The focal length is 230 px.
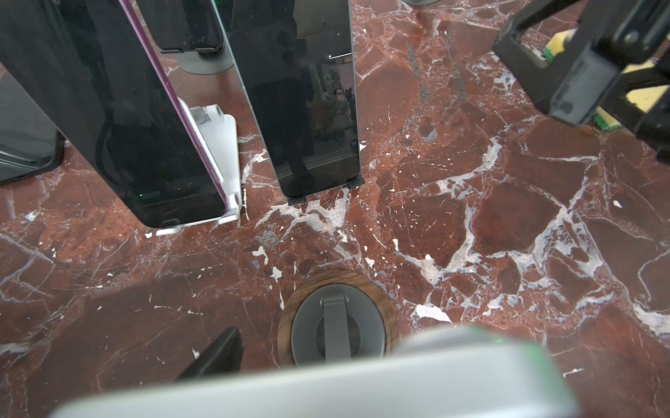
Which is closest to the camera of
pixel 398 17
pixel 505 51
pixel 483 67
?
pixel 505 51

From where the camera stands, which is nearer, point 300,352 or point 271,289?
point 300,352

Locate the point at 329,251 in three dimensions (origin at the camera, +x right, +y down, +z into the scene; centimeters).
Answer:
(-0.4, 3.6, 21.1)

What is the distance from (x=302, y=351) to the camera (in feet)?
0.577

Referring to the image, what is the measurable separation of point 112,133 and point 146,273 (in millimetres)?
119

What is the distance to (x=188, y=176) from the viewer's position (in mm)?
175

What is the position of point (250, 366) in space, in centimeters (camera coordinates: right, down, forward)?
(-6.5, 11.6, 18.3)

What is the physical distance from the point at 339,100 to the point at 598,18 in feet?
0.394

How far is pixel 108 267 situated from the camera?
0.694ft

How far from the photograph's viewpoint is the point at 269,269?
0.207 m

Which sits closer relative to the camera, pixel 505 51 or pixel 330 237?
pixel 505 51

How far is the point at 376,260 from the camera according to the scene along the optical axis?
0.207 meters

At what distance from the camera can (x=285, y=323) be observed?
0.185 metres

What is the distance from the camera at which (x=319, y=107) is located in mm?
162

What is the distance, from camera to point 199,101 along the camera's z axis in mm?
273

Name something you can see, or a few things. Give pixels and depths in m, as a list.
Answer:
- phones [304,108]: 0.160 m

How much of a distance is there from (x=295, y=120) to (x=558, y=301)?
0.248 metres

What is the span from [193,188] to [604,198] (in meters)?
0.365
